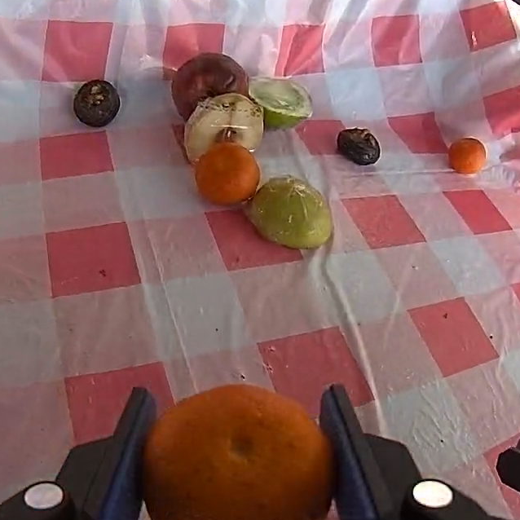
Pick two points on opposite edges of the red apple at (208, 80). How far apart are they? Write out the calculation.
True span ≈ 6.3 cm
Edges: (171, 96), (241, 66)
Apparent span = √((241 − 171)² + (96 − 66)²) = 76 px
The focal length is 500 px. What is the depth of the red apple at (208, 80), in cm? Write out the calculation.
Distance = focal length × true span / apparent span = 500 × 6.3 / 76 = 41.4 cm
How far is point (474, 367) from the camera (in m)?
0.315
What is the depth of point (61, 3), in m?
0.339
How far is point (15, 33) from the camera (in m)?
0.337
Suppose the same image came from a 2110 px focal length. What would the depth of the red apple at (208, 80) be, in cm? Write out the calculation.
Distance = focal length × true span / apparent span = 2110 × 6.3 / 76 = 174.9 cm
